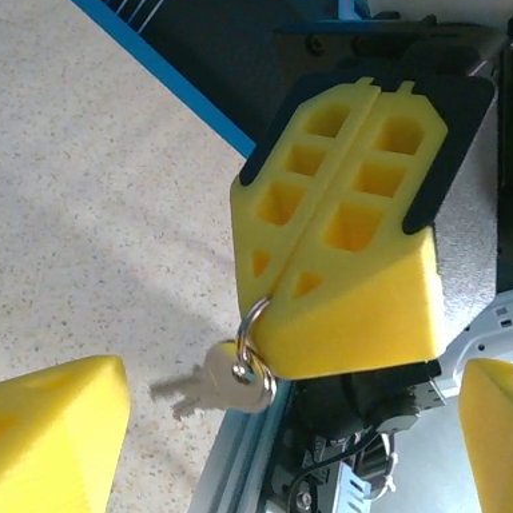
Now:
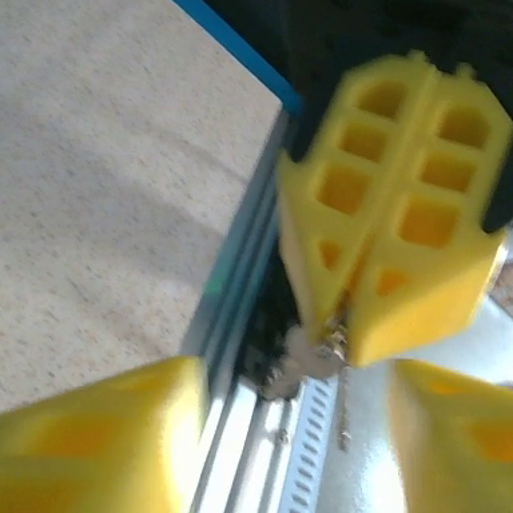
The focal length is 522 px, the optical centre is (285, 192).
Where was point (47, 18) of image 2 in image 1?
[87, 135]
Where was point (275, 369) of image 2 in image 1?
[305, 493]
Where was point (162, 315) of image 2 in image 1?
[187, 431]
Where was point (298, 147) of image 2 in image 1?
moved
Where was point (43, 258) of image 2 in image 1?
hidden
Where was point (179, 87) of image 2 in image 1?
[206, 198]
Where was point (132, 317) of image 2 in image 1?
[157, 432]
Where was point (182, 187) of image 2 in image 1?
[208, 296]
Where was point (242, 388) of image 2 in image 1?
out of view
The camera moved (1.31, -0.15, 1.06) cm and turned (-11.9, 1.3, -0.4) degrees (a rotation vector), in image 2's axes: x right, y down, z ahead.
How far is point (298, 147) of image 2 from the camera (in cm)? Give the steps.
Same point in image 1: it moved, so can't triangulate
Depth by eye ≈ 11.8 cm
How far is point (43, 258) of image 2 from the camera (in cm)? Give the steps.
Same point in image 1: hidden, so can't triangulate
Depth by eye ≈ 38.3 cm
